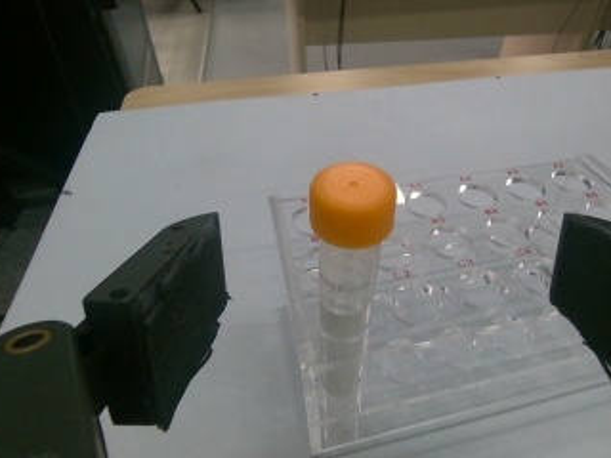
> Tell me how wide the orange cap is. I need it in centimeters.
~1.9 cm
